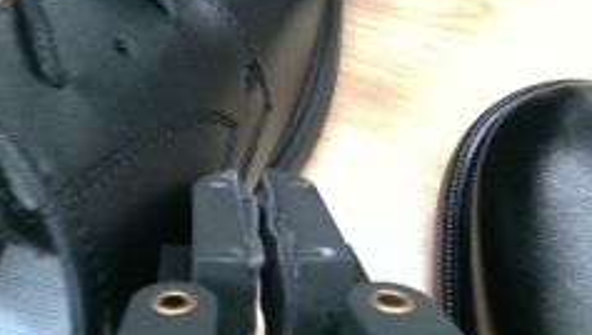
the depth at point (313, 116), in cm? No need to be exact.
Approx. 19 centimetres.

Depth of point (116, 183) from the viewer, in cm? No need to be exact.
Approx. 8 centimetres.

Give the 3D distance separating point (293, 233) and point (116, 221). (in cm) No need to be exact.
Approx. 3 centimetres.

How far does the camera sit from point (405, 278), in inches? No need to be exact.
Approx. 6 inches.

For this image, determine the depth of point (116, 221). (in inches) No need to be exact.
Approx. 3 inches.

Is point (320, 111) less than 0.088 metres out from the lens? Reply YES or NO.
NO.

